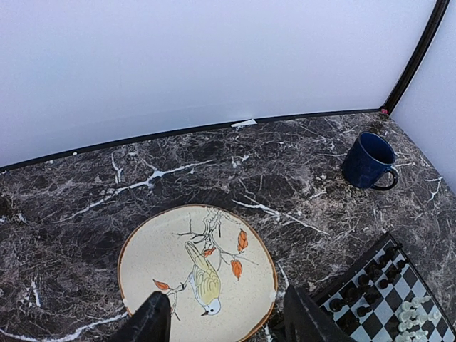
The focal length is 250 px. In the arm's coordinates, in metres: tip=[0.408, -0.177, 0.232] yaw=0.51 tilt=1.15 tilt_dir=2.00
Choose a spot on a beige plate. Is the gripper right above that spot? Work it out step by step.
Beige plate: pixel (198, 253)
Spot straight below the gripper: (200, 332)
Error right in the picture ~ -0.005 m
Error up in the picture ~ 0.108 m
Picture right, in the arm's axes = (cos(yaw), sin(yaw)) = (cos(0.51), sin(0.51)) = (0.873, 0.488)
Picture up, in the arm's axes = (-sin(yaw), cos(yaw)) = (-0.488, 0.873)
Move = error right * picture right + error up * picture up = -0.005 * (0.873, 0.488) + 0.108 * (-0.488, 0.873) = (-0.057, 0.092) m
Target = tip + move = (0.408, -0.177) + (-0.057, 0.092) = (0.351, -0.085) m
Distance to move = sqrt((-0.057)**2 + 0.092**2) = 0.108 m
Lined up (within 0.02 m)? 0.108 >= 0.02, so no
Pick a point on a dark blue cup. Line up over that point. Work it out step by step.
Dark blue cup: pixel (358, 163)
Spot straight below the gripper: (200, 332)
Error right in the picture ~ 0.284 m
Error up in the picture ~ 0.263 m
Picture right, in the arm's axes = (cos(yaw), sin(yaw)) = (cos(0.51), sin(0.51)) = (0.873, 0.488)
Picture up, in the arm's axes = (-sin(yaw), cos(yaw)) = (-0.488, 0.873)
Move = error right * picture right + error up * picture up = 0.284 * (0.873, 0.488) + 0.263 * (-0.488, 0.873) = (0.120, 0.368) m
Target = tip + move = (0.408, -0.177) + (0.120, 0.368) = (0.528, 0.191) m
Distance to move = sqrt(0.120**2 + 0.368**2) = 0.387 m
Lined up to begin with (within 0.02 m)? 0.387 >= 0.02, so no
